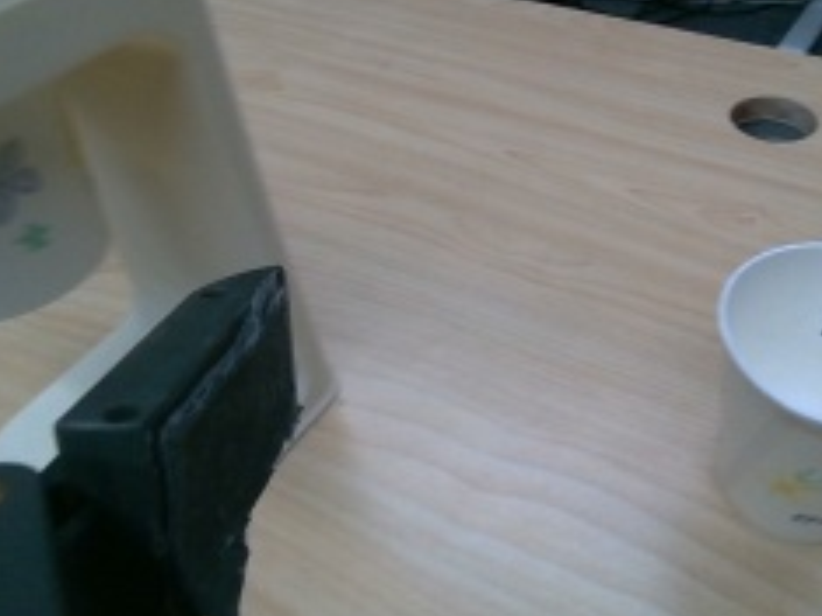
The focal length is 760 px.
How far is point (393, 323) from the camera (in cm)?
34.0
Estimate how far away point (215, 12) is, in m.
0.598
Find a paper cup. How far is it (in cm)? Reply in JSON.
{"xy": [799, 474], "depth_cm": 22.2}
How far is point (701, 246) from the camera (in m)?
0.366
